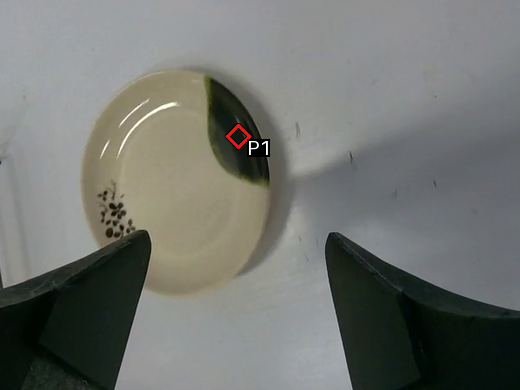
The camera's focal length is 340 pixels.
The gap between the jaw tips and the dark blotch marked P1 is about 0.083 m.
